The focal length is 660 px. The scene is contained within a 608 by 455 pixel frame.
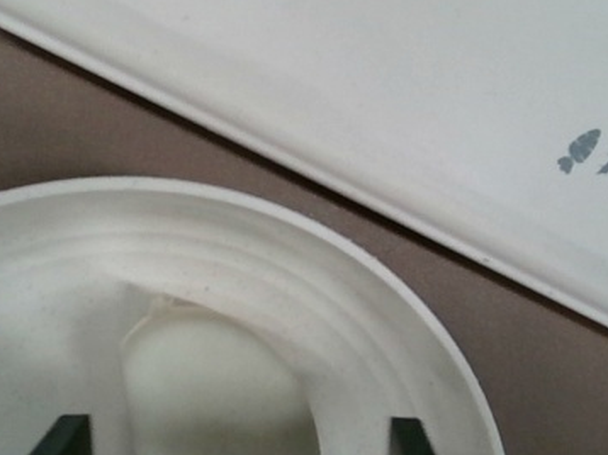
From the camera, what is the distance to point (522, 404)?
0.655 ft

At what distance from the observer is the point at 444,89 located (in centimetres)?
18.3

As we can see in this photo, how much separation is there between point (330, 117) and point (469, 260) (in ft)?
0.19

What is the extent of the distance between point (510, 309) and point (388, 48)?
8.4cm

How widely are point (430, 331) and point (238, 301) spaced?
4.8cm

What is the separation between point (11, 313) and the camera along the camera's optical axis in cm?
15.7

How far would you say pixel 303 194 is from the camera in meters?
0.18

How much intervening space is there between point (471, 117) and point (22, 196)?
0.12m

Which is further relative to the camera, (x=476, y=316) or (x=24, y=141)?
(x=476, y=316)

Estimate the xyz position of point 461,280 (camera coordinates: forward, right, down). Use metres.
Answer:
(0.192, 0.045, 0.015)

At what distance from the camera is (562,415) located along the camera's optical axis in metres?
0.20

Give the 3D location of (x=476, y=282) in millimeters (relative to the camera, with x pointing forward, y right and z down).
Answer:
(193, 50, 16)

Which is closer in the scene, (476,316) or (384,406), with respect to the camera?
(384,406)

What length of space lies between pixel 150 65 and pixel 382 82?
0.06 metres

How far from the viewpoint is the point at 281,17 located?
169 millimetres

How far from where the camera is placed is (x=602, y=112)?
195 millimetres

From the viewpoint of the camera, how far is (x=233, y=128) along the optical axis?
168 mm

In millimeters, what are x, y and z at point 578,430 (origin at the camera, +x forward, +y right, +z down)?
(205, 84, 62)

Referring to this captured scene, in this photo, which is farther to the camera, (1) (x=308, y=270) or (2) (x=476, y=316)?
(2) (x=476, y=316)

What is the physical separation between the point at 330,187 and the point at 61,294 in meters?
0.07

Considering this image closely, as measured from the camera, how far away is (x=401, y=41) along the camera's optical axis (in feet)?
0.58
